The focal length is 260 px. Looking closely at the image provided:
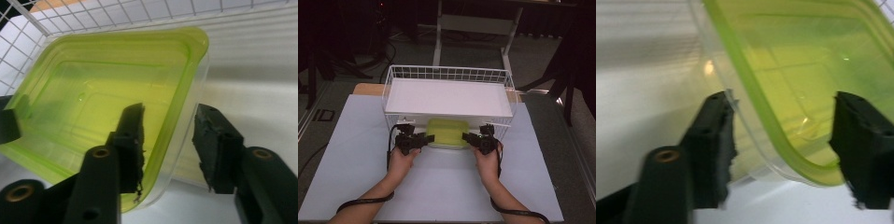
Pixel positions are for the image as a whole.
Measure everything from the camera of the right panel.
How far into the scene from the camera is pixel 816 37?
0.189 meters

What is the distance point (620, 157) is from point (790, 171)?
2.99 inches

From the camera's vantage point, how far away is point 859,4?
0.190 meters

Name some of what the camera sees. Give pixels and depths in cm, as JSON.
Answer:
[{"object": "container", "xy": [805, 68], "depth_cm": 18.2}]

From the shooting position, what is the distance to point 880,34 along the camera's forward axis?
0.188m

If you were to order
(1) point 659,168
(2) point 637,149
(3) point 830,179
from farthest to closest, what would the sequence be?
(2) point 637,149, (3) point 830,179, (1) point 659,168

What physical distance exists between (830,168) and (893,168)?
2.5 centimetres

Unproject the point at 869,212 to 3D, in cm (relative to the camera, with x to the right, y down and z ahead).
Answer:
(8.6, 7.0, 17.6)

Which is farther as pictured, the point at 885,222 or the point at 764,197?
the point at 885,222

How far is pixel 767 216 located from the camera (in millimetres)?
146

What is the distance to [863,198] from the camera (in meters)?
0.077

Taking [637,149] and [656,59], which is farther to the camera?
[656,59]

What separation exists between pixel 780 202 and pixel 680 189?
0.107 m

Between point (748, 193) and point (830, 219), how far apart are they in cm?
5.7

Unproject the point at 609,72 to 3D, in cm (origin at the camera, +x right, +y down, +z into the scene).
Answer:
(-6.7, -2.0, 13.2)

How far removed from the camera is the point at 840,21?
192 millimetres

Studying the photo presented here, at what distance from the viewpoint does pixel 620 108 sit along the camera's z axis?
12.6cm

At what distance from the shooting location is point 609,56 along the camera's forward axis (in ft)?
0.447
